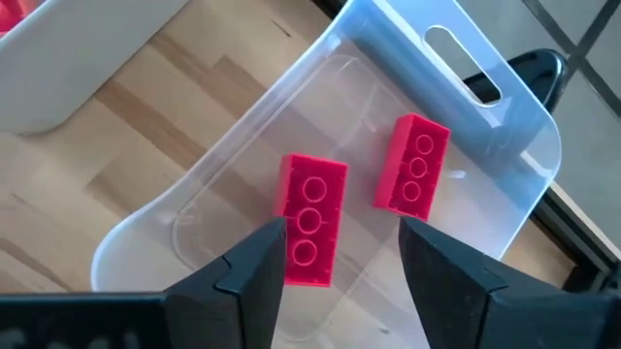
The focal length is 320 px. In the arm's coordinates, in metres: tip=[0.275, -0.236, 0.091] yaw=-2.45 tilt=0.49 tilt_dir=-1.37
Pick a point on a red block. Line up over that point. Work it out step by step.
Red block: at (311, 182)
Spot straight below the gripper: (311, 218)
Offset right in the image ≈ 0.000 m
Offset up in the image ≈ 0.018 m
Image right, in the arm's axes = (cos(yaw), sin(yaw)) = (cos(-2.45), sin(-2.45)) = (-0.770, -0.638)
Image up, in the arm's axes = (-sin(yaw), cos(yaw)) = (0.638, -0.770)
Move = offset right * image right + offset up * image up = 0.000 * (-0.770, -0.638) + 0.018 * (0.638, -0.770) = (0.011, -0.014) m
Goal = tip + move = (0.275, -0.236) + (0.011, -0.014) = (0.286, -0.250) m
Distance to move = sqrt(0.011^2 + (-0.014)^2) = 0.018 m
Lined up before moving (within 0.02 m)? 0.018 < 0.02, so yes
